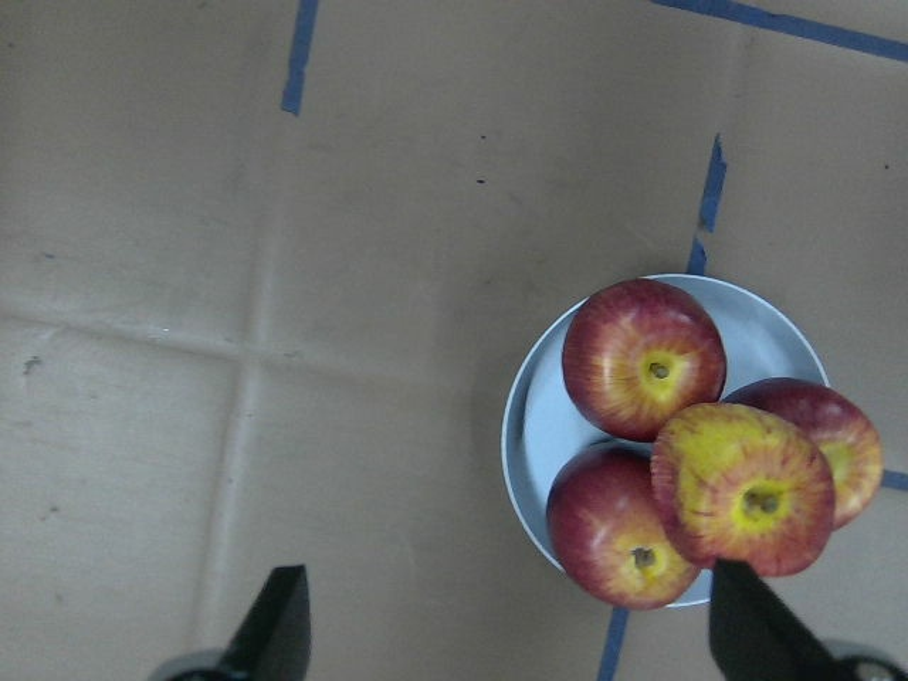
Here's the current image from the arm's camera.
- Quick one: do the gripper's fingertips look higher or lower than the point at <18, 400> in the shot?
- lower
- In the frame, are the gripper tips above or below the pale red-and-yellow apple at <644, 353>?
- below
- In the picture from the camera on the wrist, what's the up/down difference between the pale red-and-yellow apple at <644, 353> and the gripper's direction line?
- up: 38 mm
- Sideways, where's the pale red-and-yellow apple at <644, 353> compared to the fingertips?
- right: 71 mm
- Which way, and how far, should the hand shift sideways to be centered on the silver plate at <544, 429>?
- right: 33 mm
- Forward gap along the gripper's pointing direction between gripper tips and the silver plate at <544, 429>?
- 194 mm
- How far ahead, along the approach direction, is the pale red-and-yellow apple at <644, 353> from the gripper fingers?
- 140 mm
